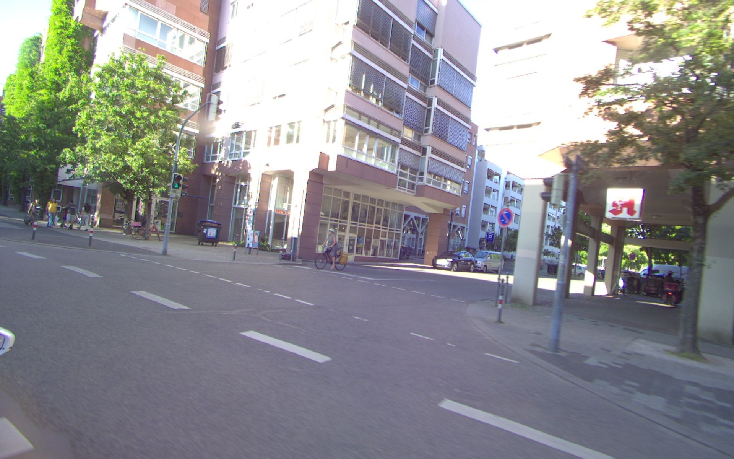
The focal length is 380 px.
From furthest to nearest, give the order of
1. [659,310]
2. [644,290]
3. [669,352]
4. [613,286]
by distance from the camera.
[644,290] > [613,286] > [659,310] > [669,352]

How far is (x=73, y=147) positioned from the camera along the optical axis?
21.6 meters

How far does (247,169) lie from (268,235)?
15.5 ft

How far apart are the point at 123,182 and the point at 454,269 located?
877 inches

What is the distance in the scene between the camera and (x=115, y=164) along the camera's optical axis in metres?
18.5

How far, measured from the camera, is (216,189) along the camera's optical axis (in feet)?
95.2

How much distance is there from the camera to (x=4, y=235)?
562 inches

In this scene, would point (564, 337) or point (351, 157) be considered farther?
point (351, 157)

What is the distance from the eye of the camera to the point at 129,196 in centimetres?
2449

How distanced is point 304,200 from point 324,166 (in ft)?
7.21

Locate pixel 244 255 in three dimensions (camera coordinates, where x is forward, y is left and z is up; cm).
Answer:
(1863, 613, -75)

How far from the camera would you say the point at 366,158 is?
22873 mm

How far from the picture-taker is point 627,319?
40.0 feet

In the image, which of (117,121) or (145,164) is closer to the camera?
(145,164)

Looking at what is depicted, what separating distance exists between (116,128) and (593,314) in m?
26.6

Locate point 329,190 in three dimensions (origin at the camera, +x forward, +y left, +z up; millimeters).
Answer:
(29299, 3030, 3682)

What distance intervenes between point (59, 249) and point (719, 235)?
19.6 metres

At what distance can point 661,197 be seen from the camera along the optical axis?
1501 centimetres

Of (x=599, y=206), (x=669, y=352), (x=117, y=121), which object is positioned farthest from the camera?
(x=117, y=121)

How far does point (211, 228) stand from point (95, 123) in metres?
8.02

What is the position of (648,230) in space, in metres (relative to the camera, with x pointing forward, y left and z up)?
(29.90, -22.17, 0.67)

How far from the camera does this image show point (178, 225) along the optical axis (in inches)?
1191

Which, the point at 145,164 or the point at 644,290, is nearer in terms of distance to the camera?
the point at 145,164
